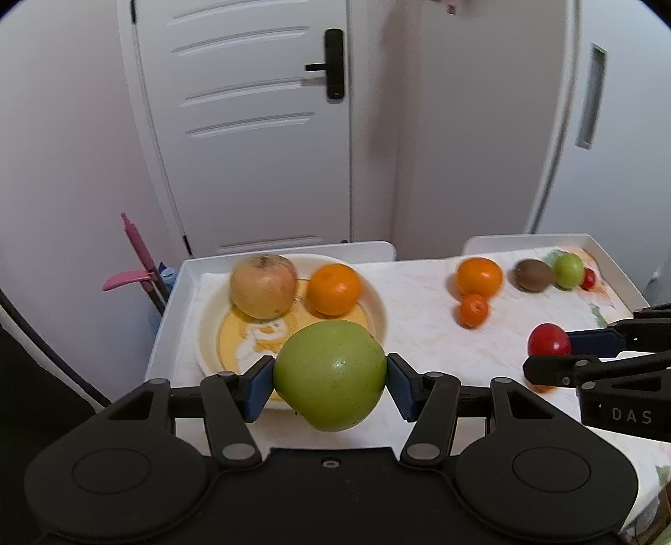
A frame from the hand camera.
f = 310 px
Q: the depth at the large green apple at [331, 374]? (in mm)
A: 124
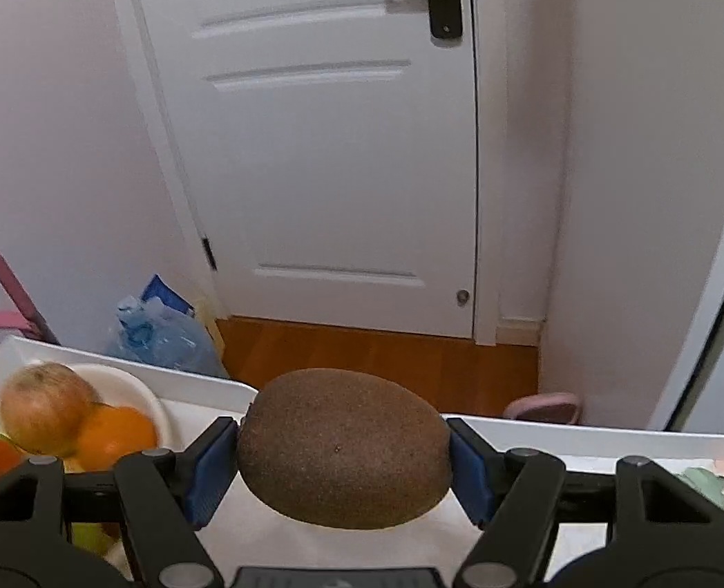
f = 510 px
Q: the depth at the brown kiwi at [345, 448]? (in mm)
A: 115
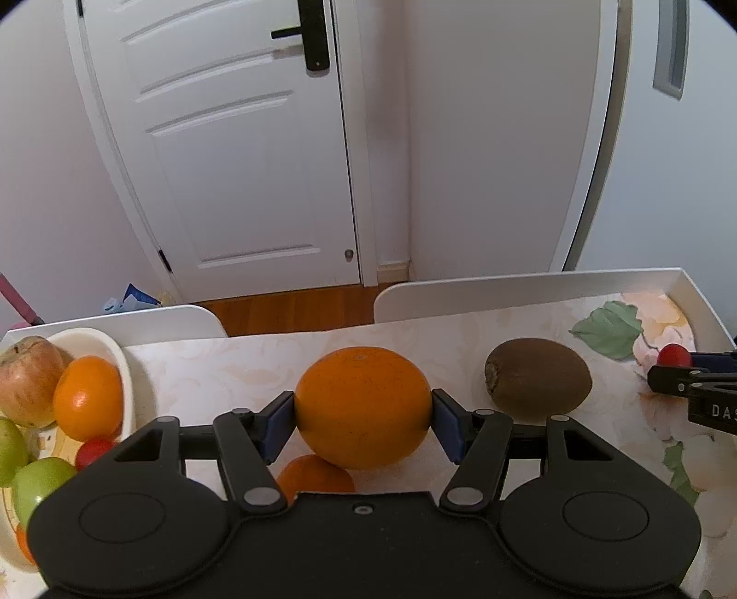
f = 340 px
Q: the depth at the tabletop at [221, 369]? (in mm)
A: 212
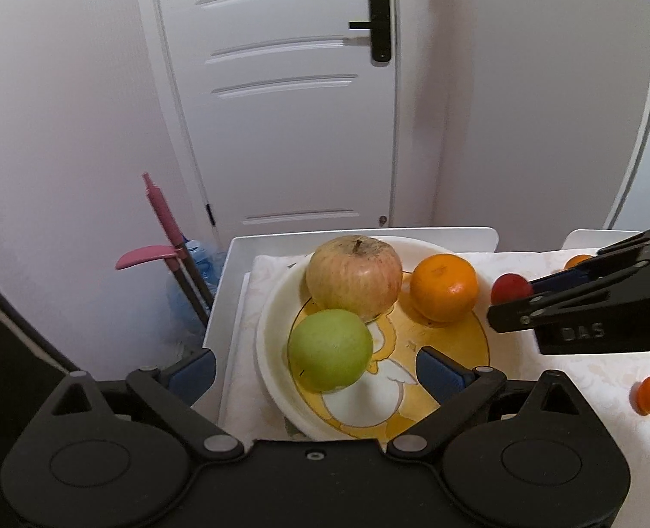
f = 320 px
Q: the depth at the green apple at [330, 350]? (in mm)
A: 190
